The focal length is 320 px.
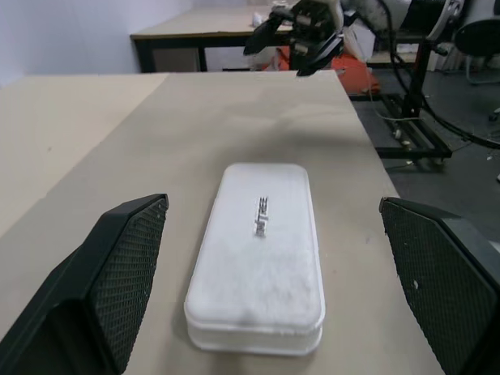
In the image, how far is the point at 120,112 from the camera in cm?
54.7

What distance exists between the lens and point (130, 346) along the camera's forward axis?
74 millimetres

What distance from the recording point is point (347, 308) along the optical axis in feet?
0.70

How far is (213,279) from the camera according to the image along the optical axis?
0.20 metres

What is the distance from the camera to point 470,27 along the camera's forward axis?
333 mm

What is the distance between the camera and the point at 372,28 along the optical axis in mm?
375

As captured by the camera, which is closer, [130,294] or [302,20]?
[130,294]

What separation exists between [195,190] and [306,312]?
0.19 metres

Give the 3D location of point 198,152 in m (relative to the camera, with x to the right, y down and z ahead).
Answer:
(-0.066, -0.045, 0.411)

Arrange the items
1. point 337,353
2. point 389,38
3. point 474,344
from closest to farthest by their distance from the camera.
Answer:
point 474,344 < point 337,353 < point 389,38

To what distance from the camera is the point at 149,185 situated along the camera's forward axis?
0.35 m

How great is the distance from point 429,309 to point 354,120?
43.8 cm

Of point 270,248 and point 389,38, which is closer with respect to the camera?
point 270,248

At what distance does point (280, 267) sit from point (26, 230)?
24.2 centimetres

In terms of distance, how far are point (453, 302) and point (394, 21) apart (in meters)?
0.39

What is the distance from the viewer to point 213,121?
1.623 ft

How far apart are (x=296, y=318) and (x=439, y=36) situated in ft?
1.19

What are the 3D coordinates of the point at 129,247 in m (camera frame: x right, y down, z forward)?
(-0.027, 0.014, 0.073)

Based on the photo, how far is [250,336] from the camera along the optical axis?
186 millimetres

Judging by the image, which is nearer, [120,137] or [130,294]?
[130,294]

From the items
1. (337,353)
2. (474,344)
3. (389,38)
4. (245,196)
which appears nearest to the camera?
(474,344)

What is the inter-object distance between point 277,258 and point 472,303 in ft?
0.53

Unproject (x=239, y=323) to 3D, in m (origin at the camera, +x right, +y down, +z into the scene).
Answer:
(-0.006, 0.079, 0.185)
